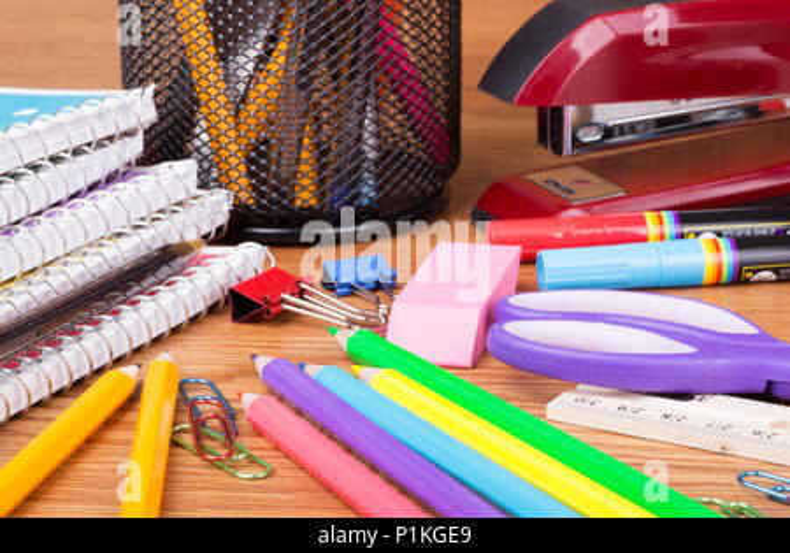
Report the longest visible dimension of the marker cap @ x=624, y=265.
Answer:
0.049 m.
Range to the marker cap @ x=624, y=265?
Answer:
0.470 m.
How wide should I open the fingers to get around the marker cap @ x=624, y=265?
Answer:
0.012 m.
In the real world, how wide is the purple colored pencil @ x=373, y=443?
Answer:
0.008 m.
